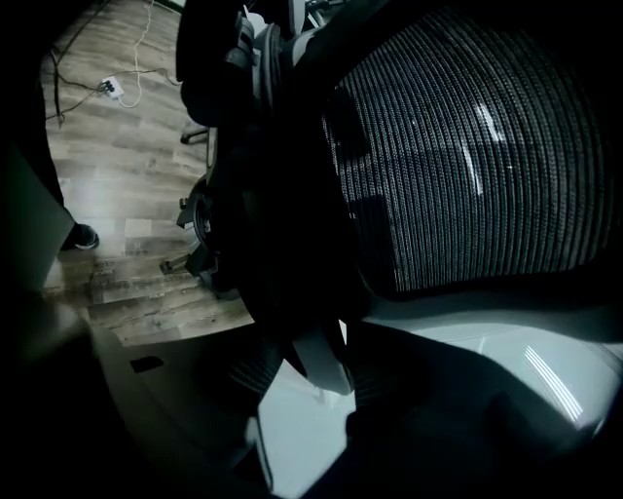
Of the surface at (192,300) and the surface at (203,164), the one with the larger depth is the surface at (203,164).
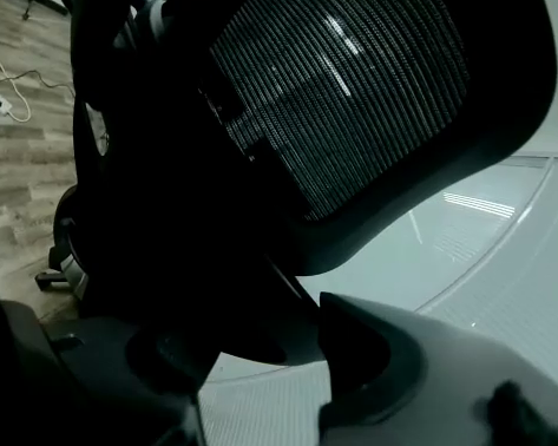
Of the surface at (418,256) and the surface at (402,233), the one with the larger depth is the surface at (402,233).
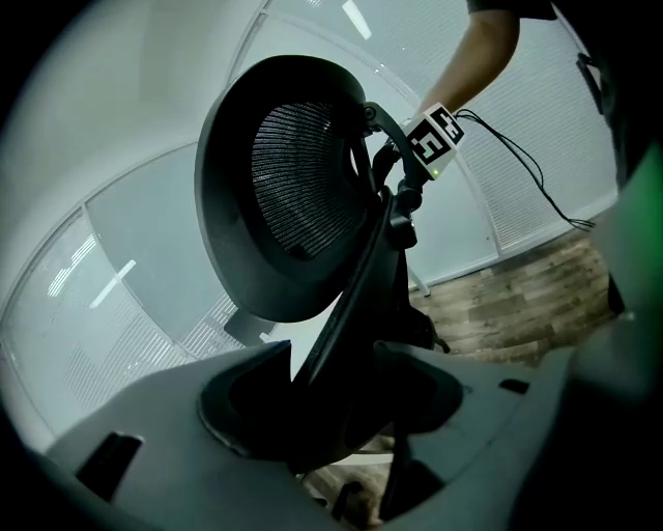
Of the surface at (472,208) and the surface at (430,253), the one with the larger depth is the surface at (430,253).
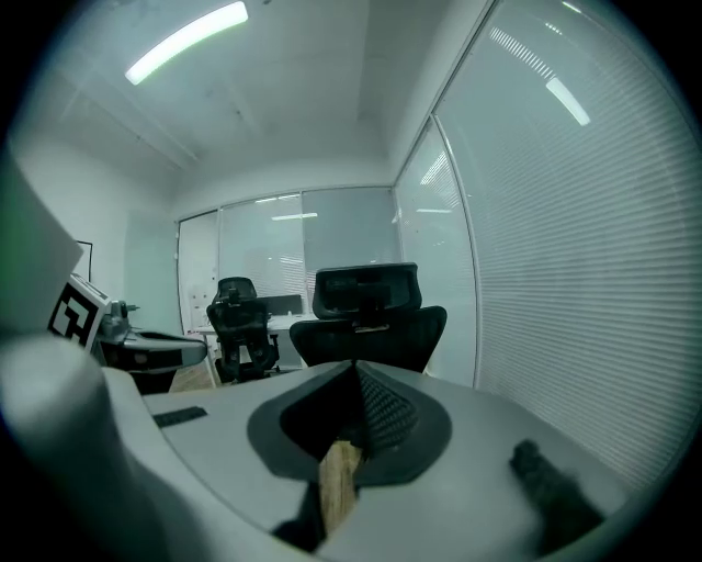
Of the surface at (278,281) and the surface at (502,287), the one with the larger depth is the surface at (278,281).
